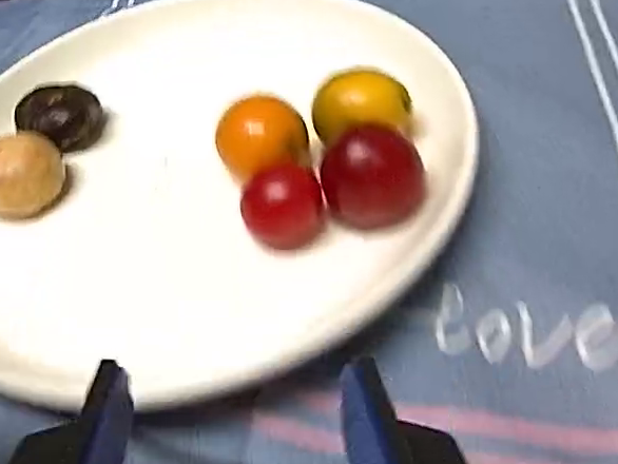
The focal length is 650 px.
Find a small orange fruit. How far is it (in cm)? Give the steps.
Pixel: (259, 131)
Edge pixels: (217, 146), (304, 122)
Apparent span = sqrt((304 - 217)^2 + (146 - 122)^2) = 90 px
Real span ≈ 3.7 cm
Distance = focal length * real span / apparent span = 650 * 3.7 / 90 = 26.7 cm
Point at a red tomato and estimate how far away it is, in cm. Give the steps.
Pixel: (371, 169)
Edge pixels: (352, 128), (391, 225)
Apparent span = sqrt((391 - 352)^2 + (225 - 128)^2) = 105 px
Real span ≈ 3.8 cm
Distance = focal length * real span / apparent span = 650 * 3.8 / 105 = 23.5 cm
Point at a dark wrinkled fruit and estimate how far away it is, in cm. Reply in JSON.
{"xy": [61, 112], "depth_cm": 31.1}
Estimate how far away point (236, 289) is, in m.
0.24
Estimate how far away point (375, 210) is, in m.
0.23
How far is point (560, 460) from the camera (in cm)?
16.8
